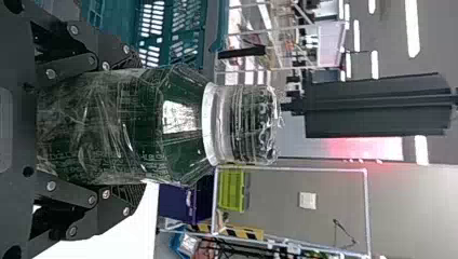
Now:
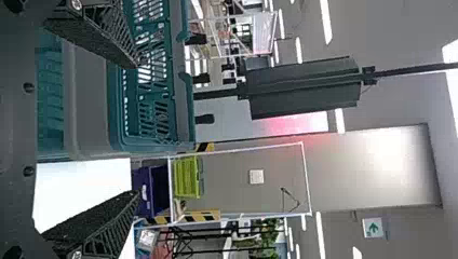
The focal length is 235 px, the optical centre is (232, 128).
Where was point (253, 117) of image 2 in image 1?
[308, 135]
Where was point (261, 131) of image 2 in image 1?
[320, 151]
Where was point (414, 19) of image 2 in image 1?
out of view
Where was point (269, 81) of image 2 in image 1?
[332, 97]
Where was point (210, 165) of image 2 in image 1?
[257, 181]
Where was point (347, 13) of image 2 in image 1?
[443, 21]
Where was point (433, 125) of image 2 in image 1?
out of view
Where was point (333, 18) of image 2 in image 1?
[422, 28]
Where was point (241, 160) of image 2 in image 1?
[292, 180]
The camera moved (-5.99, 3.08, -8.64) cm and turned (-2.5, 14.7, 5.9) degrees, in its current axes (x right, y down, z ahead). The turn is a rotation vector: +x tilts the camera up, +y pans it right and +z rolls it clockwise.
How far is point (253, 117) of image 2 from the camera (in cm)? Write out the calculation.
Same point in image 1: (308, 135)
Lens distortion: small
Corrected for the turn = (308, 135) rotated by (2.5, -14.7, -5.9) degrees = (245, 120)
Parallax in x = 245 - 253 = -8 px, too small to triangulate
Depth ≈ 161.0 cm
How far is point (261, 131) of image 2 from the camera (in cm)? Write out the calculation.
Same point in image 1: (320, 151)
Lens distortion: small
Corrected for the turn = (320, 151) rotated by (2.5, -14.7, -5.9) degrees = (257, 134)
Parallax in x = 257 - 261 = -4 px, too small to triangulate
Depth ≈ 224.7 cm
